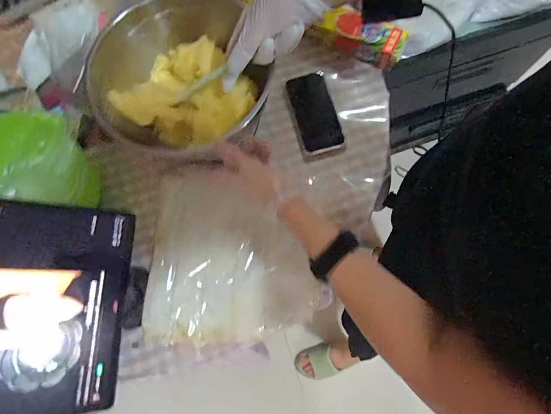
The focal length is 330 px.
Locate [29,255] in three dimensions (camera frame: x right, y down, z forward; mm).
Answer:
(-294, 59, 424)

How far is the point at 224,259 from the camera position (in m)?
0.545

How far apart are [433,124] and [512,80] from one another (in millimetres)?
256

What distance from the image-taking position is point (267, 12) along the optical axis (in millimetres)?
376

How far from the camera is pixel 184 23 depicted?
23.51 inches

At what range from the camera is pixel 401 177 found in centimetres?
99.1

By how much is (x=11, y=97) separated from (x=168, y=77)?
1.085 feet

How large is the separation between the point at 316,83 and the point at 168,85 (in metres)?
0.251

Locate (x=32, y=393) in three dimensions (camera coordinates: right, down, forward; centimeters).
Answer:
(-27.2, 21.1, 39.6)

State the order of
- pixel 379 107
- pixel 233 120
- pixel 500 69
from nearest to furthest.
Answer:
pixel 233 120 < pixel 379 107 < pixel 500 69

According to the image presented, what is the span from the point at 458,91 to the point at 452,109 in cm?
9.8

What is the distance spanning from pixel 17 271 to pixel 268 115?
0.422m

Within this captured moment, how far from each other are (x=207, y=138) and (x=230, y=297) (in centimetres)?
24.8

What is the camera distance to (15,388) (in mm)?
389

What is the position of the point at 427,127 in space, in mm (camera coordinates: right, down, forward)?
(547, -285, 1140)

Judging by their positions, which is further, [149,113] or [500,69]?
[500,69]

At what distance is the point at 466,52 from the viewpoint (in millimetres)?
798

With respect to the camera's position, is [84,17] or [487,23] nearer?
[84,17]

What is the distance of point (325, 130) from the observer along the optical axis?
586 mm

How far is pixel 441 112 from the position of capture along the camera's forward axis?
107.6 cm

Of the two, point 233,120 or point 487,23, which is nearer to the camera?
point 233,120

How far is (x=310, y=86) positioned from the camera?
0.594 meters

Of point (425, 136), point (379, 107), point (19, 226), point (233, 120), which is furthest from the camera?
point (425, 136)
